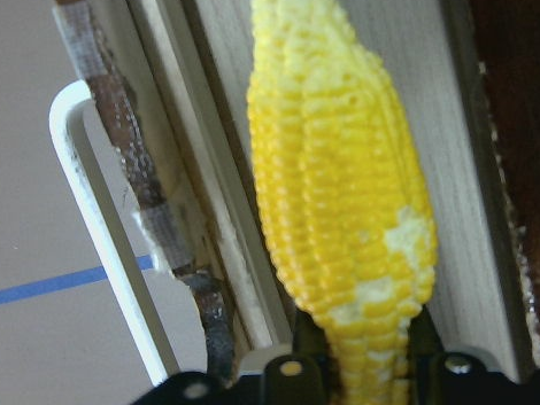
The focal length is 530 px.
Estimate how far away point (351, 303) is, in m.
0.123
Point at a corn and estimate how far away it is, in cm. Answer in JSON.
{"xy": [342, 199], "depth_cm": 12.2}
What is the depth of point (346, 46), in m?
0.127
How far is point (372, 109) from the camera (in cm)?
12.4
